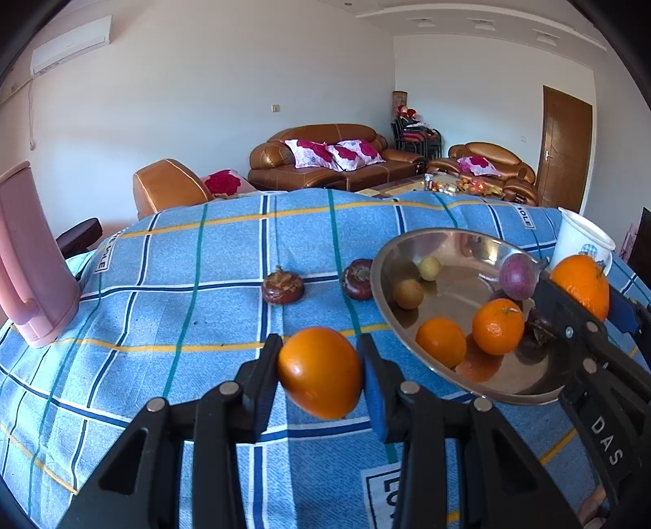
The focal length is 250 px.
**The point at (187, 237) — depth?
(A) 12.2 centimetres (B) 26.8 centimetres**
B

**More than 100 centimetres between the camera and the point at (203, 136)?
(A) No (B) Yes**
B

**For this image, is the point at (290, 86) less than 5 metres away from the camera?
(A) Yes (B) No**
A

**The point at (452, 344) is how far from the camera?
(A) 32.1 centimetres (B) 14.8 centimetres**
B

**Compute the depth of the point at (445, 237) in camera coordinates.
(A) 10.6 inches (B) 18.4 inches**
A

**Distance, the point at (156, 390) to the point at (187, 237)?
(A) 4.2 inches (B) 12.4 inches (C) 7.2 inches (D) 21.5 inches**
C

